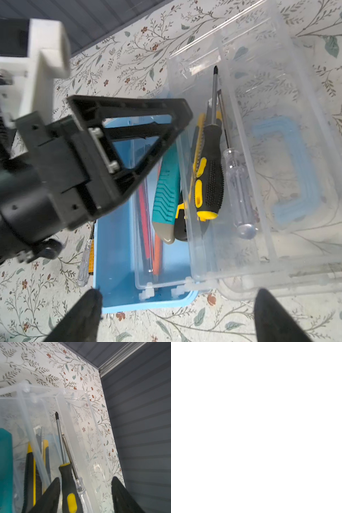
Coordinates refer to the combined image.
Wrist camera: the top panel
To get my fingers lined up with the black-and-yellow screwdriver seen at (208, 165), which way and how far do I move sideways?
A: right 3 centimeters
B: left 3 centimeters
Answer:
A
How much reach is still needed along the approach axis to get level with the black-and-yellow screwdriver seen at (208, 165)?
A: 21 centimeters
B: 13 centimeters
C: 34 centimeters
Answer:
B
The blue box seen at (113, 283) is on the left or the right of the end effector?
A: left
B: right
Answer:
A
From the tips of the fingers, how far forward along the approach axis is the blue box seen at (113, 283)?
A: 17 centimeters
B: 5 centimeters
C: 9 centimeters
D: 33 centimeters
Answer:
A
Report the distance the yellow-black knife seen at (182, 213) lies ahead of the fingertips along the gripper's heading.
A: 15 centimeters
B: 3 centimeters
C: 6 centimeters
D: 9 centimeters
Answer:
A
